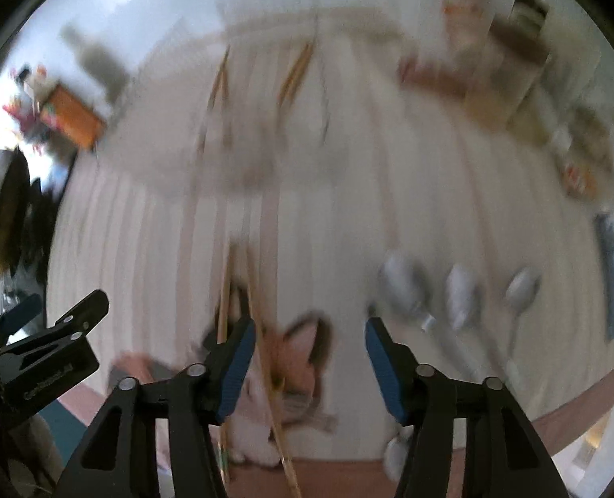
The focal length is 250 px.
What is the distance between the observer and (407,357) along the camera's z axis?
0.262 ft

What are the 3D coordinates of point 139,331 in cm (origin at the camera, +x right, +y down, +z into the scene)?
(-16.2, 7.7, 18.9)

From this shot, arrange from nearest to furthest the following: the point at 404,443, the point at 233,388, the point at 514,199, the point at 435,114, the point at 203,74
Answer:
1. the point at 233,388
2. the point at 404,443
3. the point at 514,199
4. the point at 435,114
5. the point at 203,74

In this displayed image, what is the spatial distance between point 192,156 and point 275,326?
0.193 metres

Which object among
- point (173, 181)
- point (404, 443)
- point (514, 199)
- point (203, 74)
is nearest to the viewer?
point (404, 443)

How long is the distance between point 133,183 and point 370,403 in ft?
1.099

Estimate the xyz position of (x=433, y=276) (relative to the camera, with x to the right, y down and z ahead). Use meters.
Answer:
(0.092, 0.019, 0.163)

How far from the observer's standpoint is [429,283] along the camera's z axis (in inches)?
6.37

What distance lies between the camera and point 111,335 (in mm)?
194

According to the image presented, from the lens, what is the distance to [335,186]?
194mm

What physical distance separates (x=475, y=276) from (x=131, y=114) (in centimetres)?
51.7

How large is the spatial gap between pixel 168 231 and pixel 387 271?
19.7 cm

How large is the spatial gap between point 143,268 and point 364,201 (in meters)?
0.214

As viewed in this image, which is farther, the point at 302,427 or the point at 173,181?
the point at 173,181

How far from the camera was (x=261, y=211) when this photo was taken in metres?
0.198

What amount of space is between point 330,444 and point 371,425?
0.034 metres

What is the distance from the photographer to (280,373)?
0.529ft

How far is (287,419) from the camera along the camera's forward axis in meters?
0.151

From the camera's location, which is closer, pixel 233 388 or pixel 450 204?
pixel 233 388

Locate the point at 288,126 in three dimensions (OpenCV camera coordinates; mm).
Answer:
(-18, -118, 218)

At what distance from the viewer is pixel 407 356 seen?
0.081 metres

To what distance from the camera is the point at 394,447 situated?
0.131m

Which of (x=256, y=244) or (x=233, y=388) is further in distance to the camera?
(x=256, y=244)
